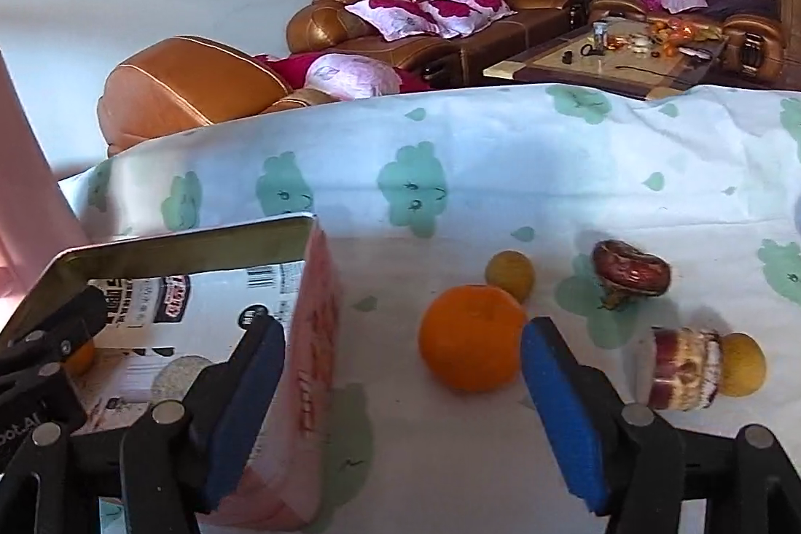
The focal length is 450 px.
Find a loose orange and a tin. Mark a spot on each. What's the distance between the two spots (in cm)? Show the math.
Loose orange: at (472, 338), depth ≈ 16.8 cm
Tin: at (315, 362), depth ≈ 17.8 cm
Offset across the image ≈ 6.5 cm
Depth offset = 17.8 - 16.8 = 1.0 cm
Total distance = √(offset across the image² + depth offset²) = √(6.5² + 1.0²) = 6.6 cm
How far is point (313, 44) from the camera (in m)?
2.402
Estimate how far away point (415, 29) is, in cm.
225.6
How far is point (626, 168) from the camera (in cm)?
24.5
